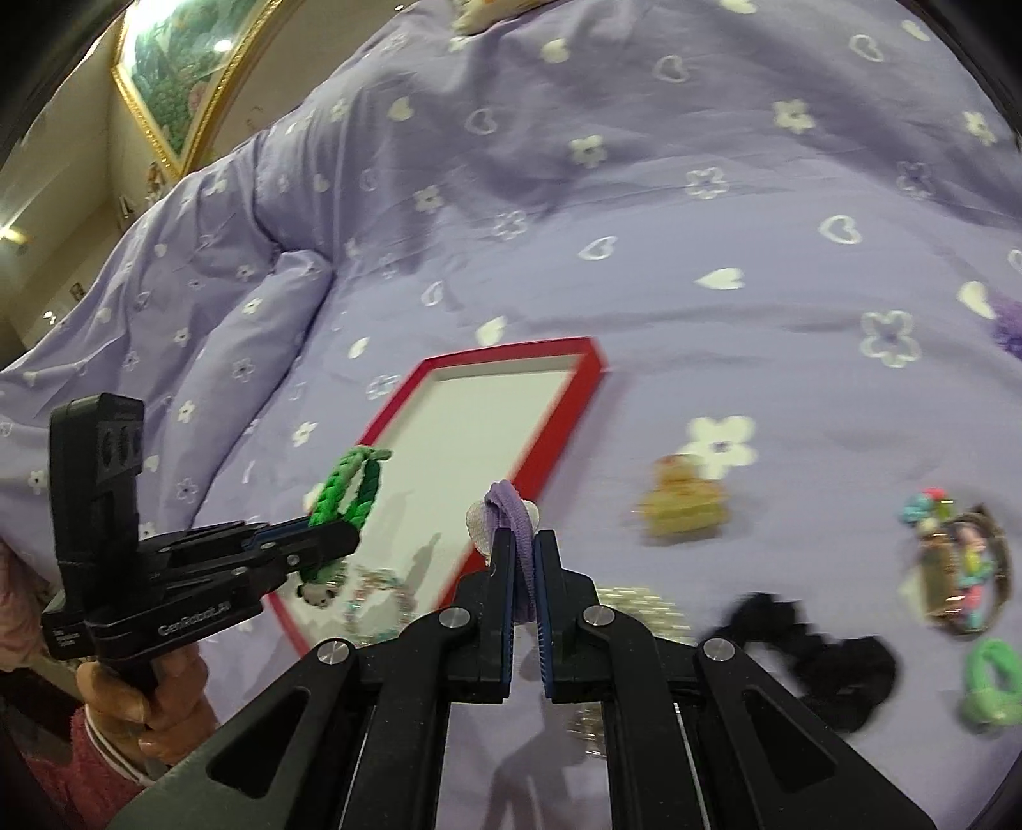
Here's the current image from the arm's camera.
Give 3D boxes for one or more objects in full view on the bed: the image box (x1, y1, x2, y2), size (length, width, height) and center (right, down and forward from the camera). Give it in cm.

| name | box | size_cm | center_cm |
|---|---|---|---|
| yellow hair claw clip | [637, 455, 729, 536] | [4.0, 3.4, 2.2] | [8.4, 4.0, 17.6] |

